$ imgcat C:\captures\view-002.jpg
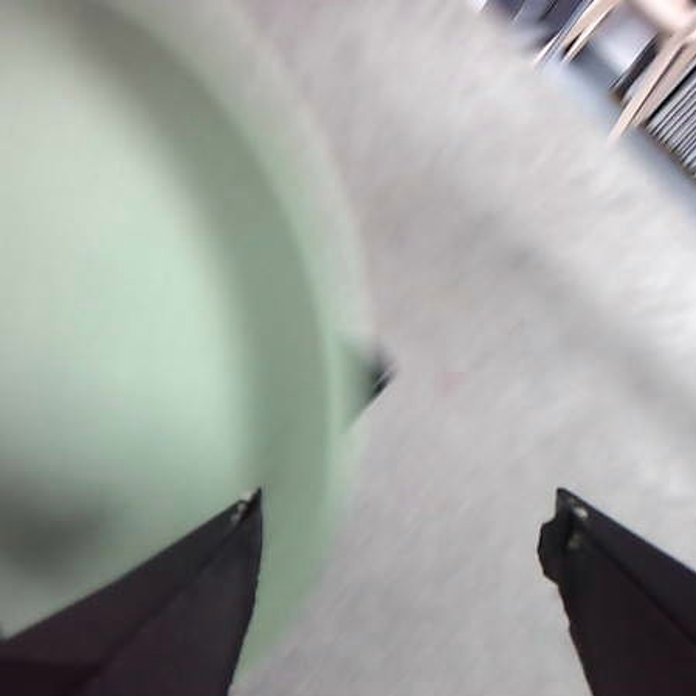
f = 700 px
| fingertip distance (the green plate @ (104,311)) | 13.5 cm |
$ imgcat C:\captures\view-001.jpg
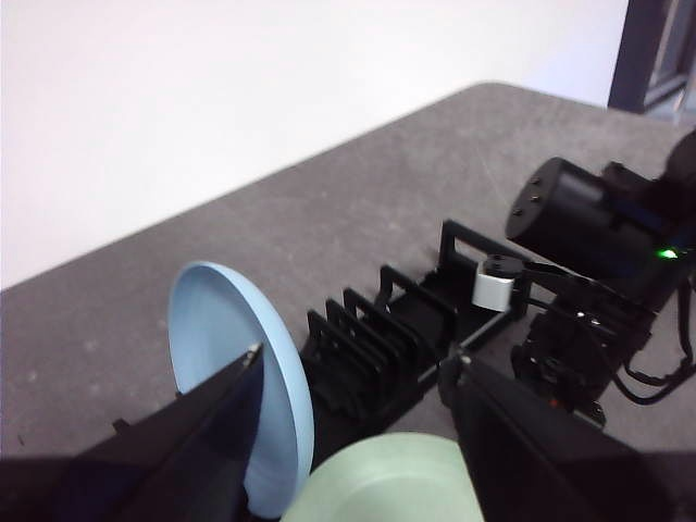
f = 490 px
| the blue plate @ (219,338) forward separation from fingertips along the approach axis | 28.2 cm |
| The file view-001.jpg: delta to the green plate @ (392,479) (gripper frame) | Right: 3.0 cm, down: 25.4 cm, forward: 23.0 cm |
